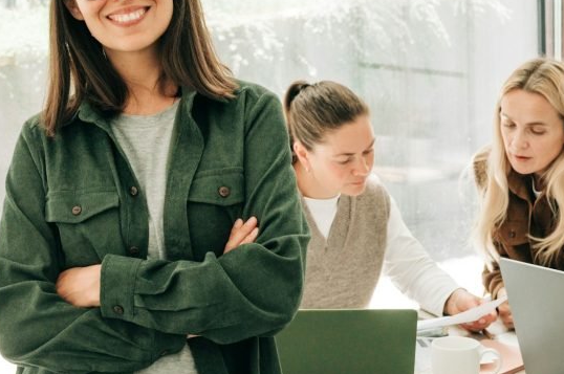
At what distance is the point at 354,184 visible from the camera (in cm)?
249

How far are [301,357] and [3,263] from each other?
535 millimetres

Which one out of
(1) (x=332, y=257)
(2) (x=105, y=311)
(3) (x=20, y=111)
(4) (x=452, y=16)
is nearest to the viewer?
(2) (x=105, y=311)

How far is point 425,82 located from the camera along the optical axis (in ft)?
12.2

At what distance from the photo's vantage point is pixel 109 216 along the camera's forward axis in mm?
1538

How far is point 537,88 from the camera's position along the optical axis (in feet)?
8.16

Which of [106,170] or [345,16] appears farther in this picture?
[345,16]

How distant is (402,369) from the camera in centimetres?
183

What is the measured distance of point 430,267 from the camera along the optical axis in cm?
257

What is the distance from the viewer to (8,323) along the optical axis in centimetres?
151

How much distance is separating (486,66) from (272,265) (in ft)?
8.29

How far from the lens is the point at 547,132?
249cm

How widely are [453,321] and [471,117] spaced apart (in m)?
1.83

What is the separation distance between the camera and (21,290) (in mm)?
1525

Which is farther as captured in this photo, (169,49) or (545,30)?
(545,30)

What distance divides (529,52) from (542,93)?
5.17 ft

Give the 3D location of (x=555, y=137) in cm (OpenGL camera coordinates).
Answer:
(62, 11, -249)

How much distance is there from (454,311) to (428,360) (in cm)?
38

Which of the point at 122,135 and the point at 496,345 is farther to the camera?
the point at 496,345

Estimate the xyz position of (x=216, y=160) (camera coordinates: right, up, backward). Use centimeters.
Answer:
(-9, 4, -156)

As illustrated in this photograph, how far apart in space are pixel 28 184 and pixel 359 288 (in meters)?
1.19

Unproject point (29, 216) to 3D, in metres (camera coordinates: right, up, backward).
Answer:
(-0.35, -0.04, -1.57)

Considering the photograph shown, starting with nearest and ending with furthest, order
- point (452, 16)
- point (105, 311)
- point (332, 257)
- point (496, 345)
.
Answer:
1. point (105, 311)
2. point (496, 345)
3. point (332, 257)
4. point (452, 16)
